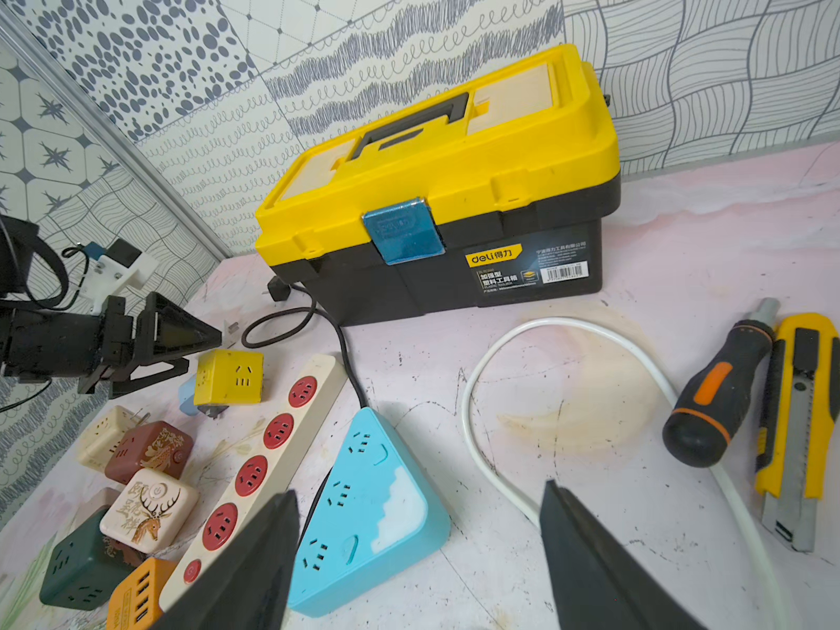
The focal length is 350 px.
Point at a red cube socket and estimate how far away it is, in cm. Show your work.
Position in the image: (156, 447)
Edges: (120, 441), (181, 472)
Span in the image = sqrt((181 - 120)^2 + (472 - 441)^2) = 68 px
Physical span: about 7.8 cm
Depth = focal length * physical span / span in the image = 350 * 7.8 / 68 = 40.1 cm
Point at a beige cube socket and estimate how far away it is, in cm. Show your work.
Position in the image: (145, 517)
Edges: (120, 493), (179, 530)
Span in the image = sqrt((179 - 120)^2 + (530 - 493)^2) = 70 px
Physical span: about 6.4 cm
Depth = focal length * physical span / span in the image = 350 * 6.4 / 70 = 32.0 cm
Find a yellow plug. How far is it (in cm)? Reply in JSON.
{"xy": [229, 370], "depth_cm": 42.2}
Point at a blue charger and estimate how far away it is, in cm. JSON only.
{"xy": [380, 519], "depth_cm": 25.9}
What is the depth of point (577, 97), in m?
0.250
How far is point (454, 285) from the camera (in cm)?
38.7
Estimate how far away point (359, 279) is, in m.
0.400
